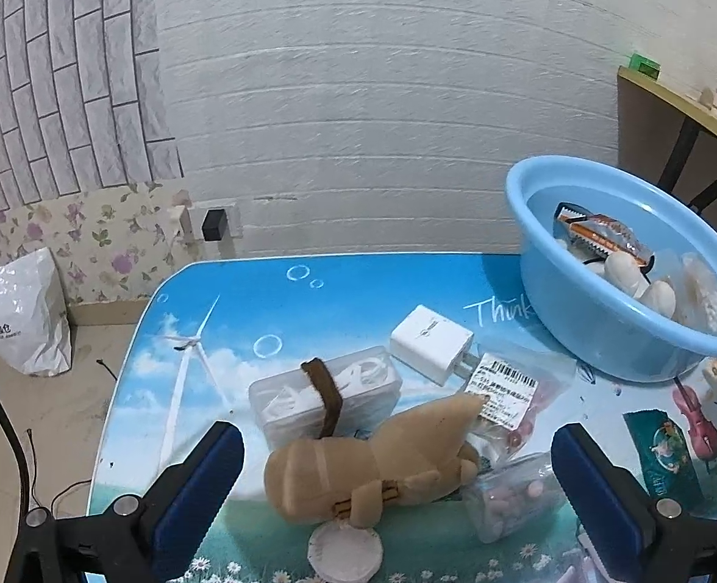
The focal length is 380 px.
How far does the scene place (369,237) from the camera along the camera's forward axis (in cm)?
84.3

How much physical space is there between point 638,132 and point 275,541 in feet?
3.181

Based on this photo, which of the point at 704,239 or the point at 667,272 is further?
the point at 704,239

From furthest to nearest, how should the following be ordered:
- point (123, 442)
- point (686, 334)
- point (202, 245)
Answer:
point (202, 245), point (123, 442), point (686, 334)

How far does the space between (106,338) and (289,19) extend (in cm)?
96.5

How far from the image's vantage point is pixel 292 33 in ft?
1.716

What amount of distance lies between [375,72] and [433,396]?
1.894 ft

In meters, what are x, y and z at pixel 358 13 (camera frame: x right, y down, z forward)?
(-0.013, -0.470, 0.504)

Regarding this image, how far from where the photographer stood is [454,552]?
160 millimetres

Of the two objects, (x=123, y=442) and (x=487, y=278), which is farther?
(x=487, y=278)

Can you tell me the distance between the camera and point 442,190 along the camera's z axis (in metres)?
0.764

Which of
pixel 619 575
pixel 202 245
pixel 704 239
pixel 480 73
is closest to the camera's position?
pixel 619 575

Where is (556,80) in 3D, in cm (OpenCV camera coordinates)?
(37.2, -42.5, 57.5)

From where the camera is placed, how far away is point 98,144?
2.008ft

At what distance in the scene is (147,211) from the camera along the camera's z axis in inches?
29.41

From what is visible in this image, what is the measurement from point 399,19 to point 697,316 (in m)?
0.609

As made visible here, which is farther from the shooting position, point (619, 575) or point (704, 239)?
point (704, 239)

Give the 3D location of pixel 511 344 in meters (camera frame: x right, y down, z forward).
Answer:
(0.116, 0.040, 0.264)

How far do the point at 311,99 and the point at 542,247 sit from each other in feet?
1.840

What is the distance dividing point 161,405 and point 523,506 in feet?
0.771

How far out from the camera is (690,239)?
270 mm

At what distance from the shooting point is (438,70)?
0.581 meters

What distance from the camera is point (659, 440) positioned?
18.6 cm
